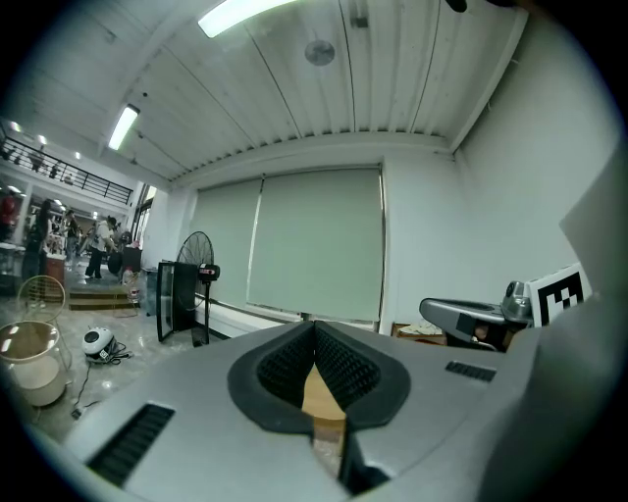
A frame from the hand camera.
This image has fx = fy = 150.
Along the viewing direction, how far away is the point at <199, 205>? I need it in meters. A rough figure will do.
2.65 m
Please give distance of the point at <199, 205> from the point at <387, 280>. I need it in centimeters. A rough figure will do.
366 cm
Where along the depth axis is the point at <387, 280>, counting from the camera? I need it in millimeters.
1519 mm
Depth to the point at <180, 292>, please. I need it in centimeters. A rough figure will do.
179 cm
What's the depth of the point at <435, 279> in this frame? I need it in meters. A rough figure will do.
1.33 m
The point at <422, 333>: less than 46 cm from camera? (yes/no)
No
